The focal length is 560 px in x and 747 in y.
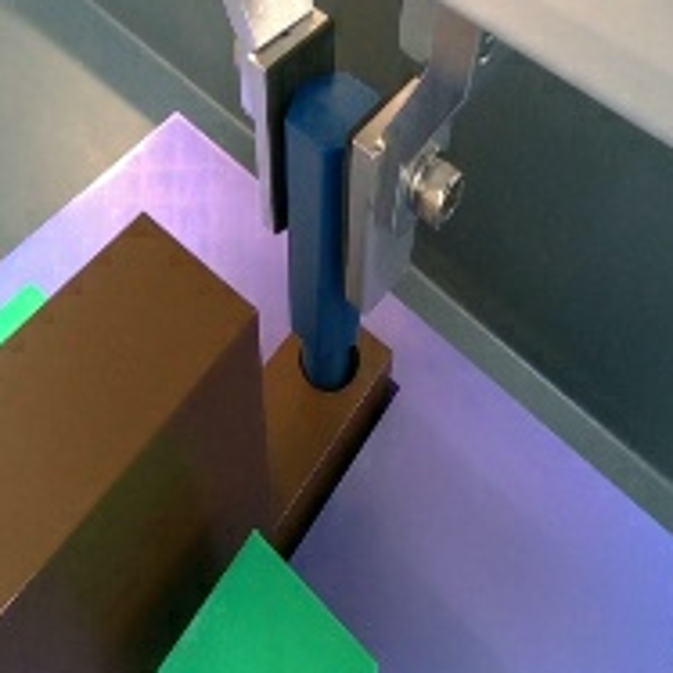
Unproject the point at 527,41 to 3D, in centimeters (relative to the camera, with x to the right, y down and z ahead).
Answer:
(2.4, -2.8, 7.4)

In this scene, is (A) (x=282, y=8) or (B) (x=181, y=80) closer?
(A) (x=282, y=8)

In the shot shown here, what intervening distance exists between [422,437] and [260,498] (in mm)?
79

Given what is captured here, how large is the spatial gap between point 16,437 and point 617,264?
0.753 ft

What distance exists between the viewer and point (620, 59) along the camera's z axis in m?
0.07

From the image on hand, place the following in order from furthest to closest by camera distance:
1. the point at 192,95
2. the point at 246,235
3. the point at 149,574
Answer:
the point at 192,95
the point at 246,235
the point at 149,574

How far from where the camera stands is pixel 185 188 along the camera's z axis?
0.723 feet

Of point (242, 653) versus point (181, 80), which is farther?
point (181, 80)

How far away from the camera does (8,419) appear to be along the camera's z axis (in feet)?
0.25

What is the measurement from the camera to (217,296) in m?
0.09

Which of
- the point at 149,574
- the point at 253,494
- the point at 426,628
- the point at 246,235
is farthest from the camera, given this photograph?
the point at 246,235

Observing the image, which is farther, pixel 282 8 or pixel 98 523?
pixel 282 8

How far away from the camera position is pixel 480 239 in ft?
0.87

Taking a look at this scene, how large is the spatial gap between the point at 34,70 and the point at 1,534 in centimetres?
31.9

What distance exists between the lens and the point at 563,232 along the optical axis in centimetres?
24.4

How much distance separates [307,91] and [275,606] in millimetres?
86

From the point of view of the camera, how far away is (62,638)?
76 millimetres

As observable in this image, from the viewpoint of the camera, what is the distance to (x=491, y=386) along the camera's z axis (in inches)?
7.74

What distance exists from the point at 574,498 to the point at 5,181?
0.28 metres

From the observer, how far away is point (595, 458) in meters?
0.25

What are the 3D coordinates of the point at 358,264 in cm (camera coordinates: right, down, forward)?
(0.5, -1.3, 13.3)

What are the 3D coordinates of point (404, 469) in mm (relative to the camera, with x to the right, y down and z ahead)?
(21, 31, 177)

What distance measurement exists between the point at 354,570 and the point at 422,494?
29 millimetres
